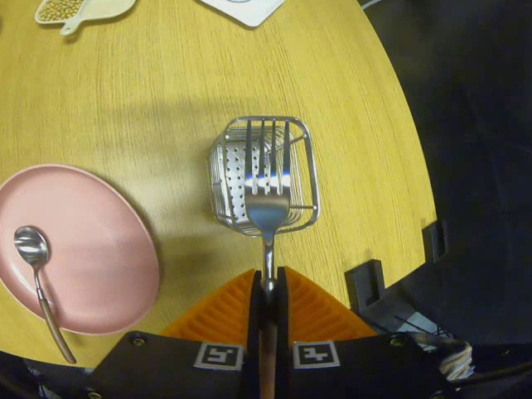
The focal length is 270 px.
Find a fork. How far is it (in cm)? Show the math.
Position in the image: (268, 214)
Opposite edges: (247, 211), (288, 211)
Size in the image = 288 − 247 = 41 px
Physical size ≈ 2.1 cm
Distance = focal length × physical size ÷ size in the image = 270 × 2.1 ÷ 41 = 13.8 cm
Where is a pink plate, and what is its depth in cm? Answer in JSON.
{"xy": [102, 268], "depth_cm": 22.2}
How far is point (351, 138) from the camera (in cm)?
38.0
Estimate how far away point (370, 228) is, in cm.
36.5
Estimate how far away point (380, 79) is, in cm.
43.6
